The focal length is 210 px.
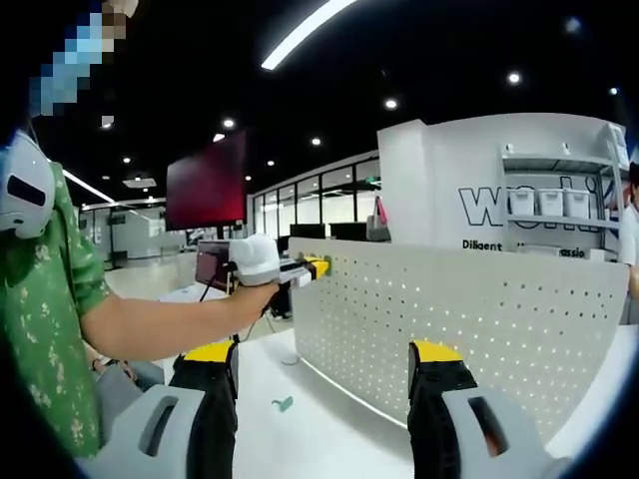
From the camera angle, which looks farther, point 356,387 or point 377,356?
point 356,387

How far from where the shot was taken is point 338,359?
44.3 cm

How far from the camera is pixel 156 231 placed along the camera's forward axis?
4894mm

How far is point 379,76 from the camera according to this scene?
78.37 inches

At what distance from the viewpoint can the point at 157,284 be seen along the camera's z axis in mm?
3786

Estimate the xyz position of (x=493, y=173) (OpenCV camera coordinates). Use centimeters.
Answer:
(199.9, -86.8, 175.1)

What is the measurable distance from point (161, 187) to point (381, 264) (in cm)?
653.6

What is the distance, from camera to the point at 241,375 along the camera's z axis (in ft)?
1.578

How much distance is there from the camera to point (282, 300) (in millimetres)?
2710

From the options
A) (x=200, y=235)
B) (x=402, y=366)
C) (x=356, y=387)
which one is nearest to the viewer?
(x=402, y=366)

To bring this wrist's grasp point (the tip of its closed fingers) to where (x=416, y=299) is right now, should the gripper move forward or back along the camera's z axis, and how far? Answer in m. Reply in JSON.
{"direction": "forward", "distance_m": 0.159}

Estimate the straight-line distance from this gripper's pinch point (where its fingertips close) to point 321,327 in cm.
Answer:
38.2

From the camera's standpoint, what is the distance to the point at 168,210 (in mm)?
860

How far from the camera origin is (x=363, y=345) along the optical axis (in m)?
0.377

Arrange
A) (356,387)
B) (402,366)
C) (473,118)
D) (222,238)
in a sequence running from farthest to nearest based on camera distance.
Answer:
(473,118)
(222,238)
(356,387)
(402,366)

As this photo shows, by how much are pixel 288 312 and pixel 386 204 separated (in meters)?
1.990

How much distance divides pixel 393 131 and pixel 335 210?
2347 millimetres

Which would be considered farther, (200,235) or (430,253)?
(200,235)

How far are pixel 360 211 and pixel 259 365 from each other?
12.295ft

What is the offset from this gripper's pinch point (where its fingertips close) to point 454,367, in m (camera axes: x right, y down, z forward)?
(0.050, 0.000, -0.056)

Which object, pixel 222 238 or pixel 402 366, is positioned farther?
pixel 222 238

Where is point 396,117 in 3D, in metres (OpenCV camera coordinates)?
(1.165, -2.051, 2.722)

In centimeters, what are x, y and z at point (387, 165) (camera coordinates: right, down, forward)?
(89.0, -112.6, 264.7)

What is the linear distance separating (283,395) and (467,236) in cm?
257.3

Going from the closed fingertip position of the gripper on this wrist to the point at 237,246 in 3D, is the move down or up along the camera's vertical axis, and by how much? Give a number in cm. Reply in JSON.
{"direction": "up", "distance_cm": 5.6}

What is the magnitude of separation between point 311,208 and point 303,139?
1.770 m

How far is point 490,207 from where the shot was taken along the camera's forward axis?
1855 millimetres
